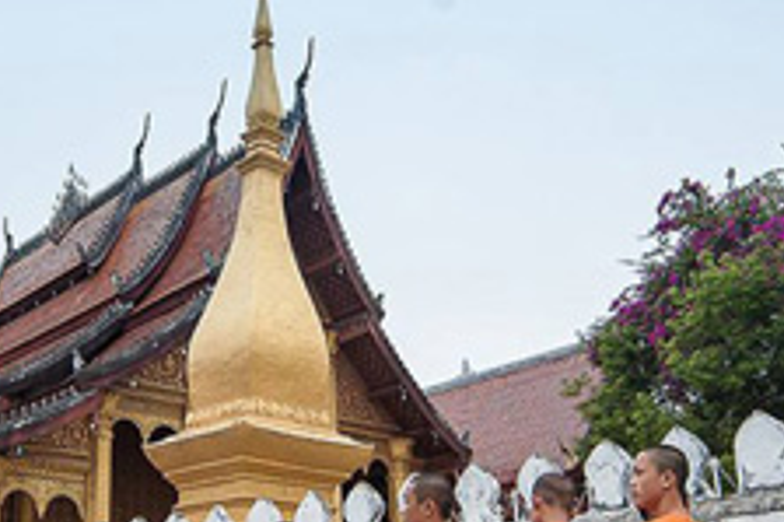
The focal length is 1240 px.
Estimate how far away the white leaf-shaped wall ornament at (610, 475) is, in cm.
456.6
